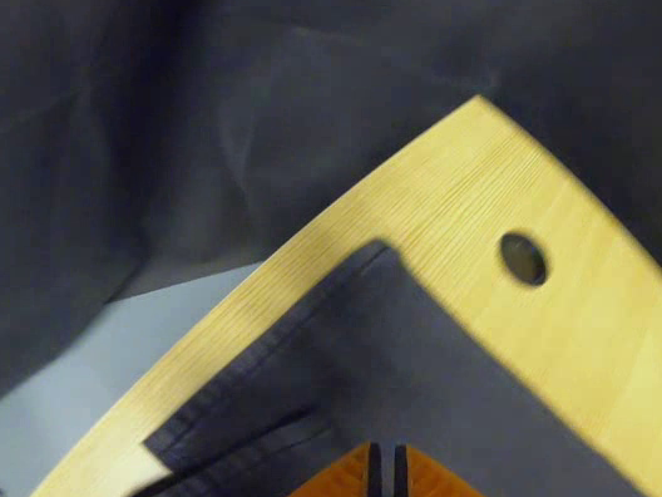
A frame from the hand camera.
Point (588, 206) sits 14.6 in from the camera.
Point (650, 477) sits 9.4 in from the camera.
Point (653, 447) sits 10.1 in from the camera.
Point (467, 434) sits 9.4 in from the camera.
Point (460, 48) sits 14.8 in from the camera.
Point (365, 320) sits 10.2 in from the camera.
